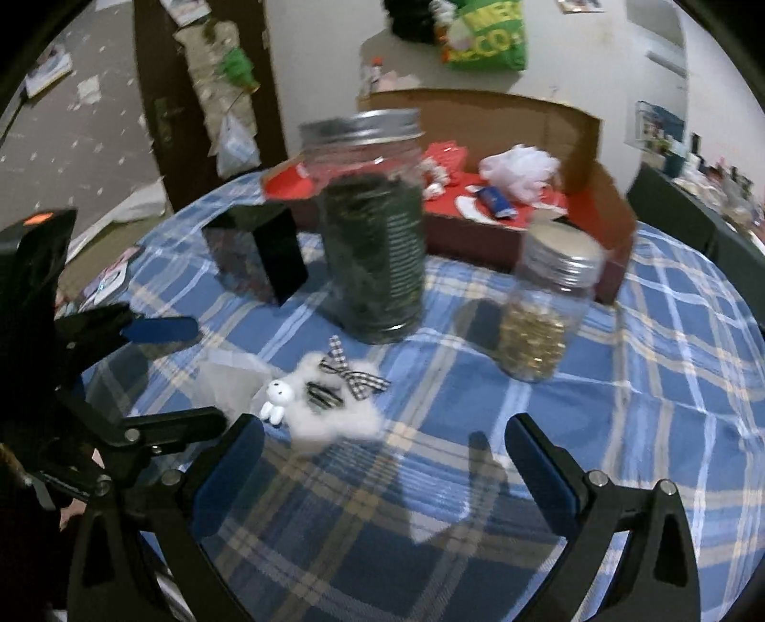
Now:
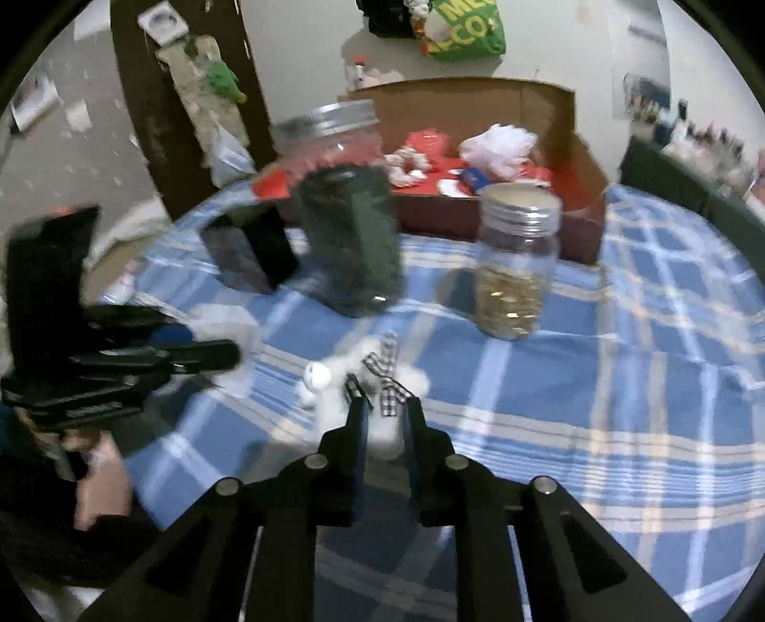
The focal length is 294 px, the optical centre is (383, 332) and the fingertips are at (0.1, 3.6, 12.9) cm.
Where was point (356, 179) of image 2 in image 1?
[389, 197]
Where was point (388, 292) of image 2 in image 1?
[408, 320]
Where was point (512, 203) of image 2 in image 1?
[553, 246]
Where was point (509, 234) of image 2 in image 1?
[546, 278]
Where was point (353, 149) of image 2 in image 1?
[389, 164]
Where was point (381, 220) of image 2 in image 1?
[411, 244]
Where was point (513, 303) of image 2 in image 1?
[539, 345]
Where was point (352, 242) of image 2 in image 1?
[377, 265]
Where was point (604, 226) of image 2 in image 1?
[626, 267]
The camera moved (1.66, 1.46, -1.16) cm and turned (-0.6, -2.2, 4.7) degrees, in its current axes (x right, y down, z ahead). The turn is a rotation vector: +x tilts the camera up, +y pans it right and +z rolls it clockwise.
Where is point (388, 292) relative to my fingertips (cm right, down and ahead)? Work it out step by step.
Match in image 1: (408, 320)
Lens distortion: small
With the camera's turn undone = (408, 320) rotated by (0.6, 2.2, -4.7) degrees = (418, 314)
Disparity in x = 418 - 388 = 30 px
Pixels from centre = 418 - 383 = 35 px
Depth = (focal length * move right - pixels from centre * move ahead) / disparity = (294 * 1.66 - 35 * (-1.16)) / 30 = (488.04 - (-40.6)) / 30 = 528.64 / 30 = 17.6 cm
Right of the camera = (x - centre x) * depth / focal length = (388 - 383) * 17.6 / 294 = 0.3 cm
Down from the camera = (y - centre y) * depth / focal length = (292 - 332) * 17.6 / 294 = -2.4 cm
From the fingertips = (right, down, depth) - fingertips = (0.3, -2.4, 17.6) - (0.1, 3.6, 12.9) = (0.2, -6.0, 4.7) cm
Between the fingers? no
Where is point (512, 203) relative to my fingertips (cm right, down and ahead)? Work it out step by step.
Match in image 1: (553, 246)
Lens distortion: too large to triangulate
Estimated depth ≈ 11.1 cm
Right of the camera ≈ 5.7 cm
Down from the camera ≈ -5.7 cm
From the fingertips = (right, down, depth) - fingertips = (5.7, -5.7, 11.1) - (0.1, 3.6, 12.9) = (5.6, -9.3, -1.8) cm
Between the fingers? no
